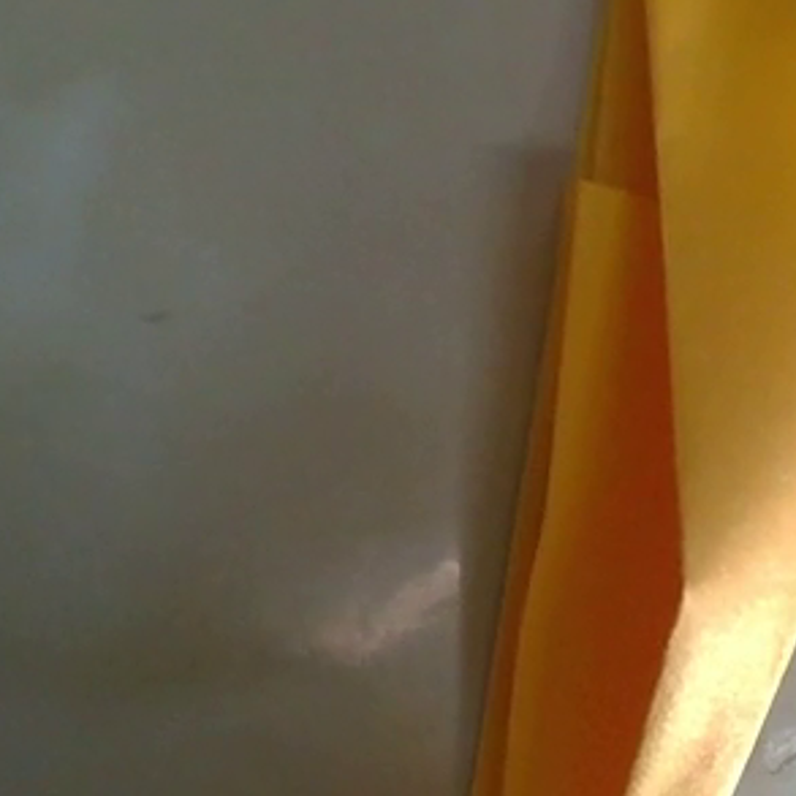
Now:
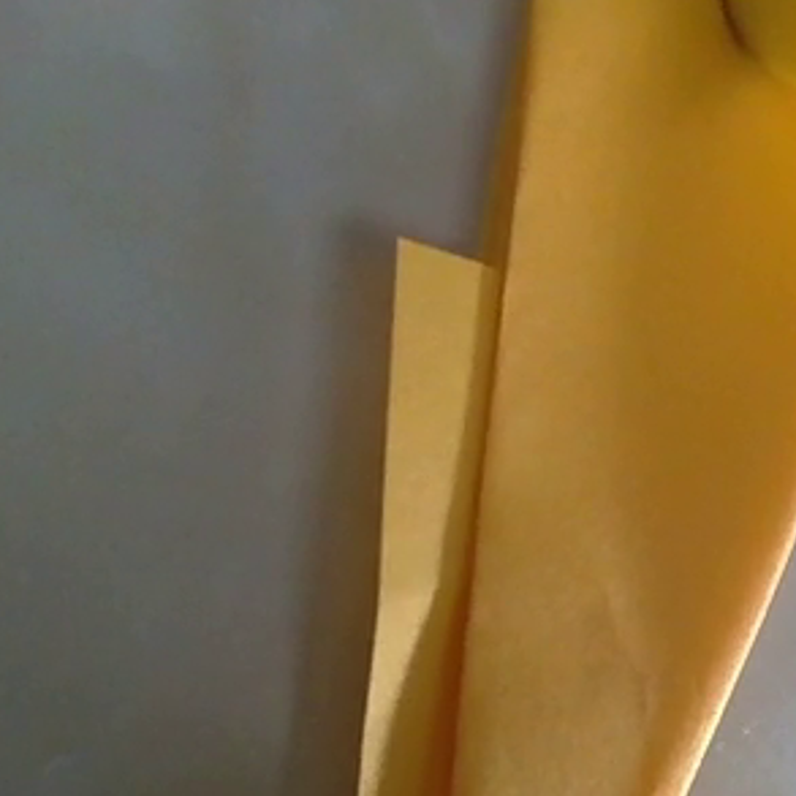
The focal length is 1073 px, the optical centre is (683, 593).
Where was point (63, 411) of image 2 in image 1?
out of view
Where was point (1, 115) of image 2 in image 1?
out of view
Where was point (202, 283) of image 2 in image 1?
out of view
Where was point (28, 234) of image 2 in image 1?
out of view
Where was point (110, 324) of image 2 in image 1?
out of view
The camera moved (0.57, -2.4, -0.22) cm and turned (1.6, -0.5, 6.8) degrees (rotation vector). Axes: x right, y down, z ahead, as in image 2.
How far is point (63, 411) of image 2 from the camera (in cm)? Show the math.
In image 1: out of view, so can't triangulate
Depth ≈ 6.0 cm
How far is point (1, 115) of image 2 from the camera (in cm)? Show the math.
In image 1: out of view, so can't triangulate
Depth ≈ 5.7 cm
